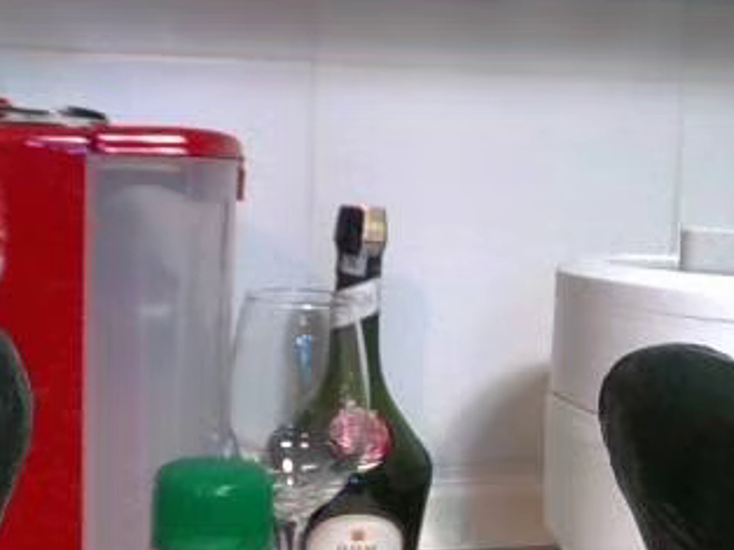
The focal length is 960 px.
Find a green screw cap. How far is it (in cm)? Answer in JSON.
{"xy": [213, 504], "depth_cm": 22.7}
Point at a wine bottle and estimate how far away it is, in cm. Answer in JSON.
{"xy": [358, 546], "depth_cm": 53.3}
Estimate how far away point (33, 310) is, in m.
0.386
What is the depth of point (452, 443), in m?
0.667
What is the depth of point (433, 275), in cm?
66.4
